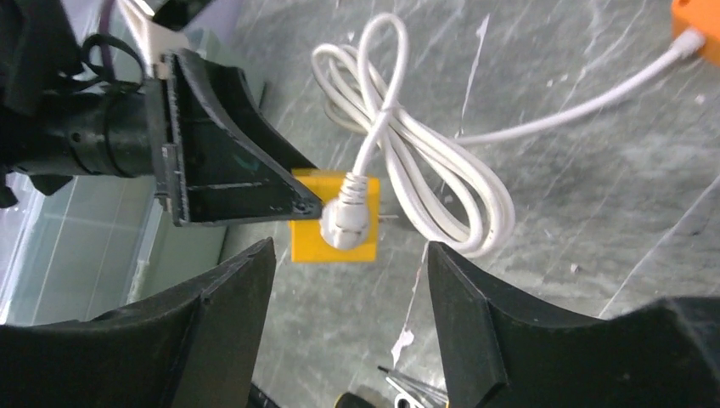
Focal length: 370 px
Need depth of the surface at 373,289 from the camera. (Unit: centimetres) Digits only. 35.2
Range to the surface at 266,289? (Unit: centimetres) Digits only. 13.7
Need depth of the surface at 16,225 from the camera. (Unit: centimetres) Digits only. 38.5
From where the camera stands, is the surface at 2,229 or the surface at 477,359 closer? surface at 477,359
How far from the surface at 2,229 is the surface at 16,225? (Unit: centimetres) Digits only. 4.6
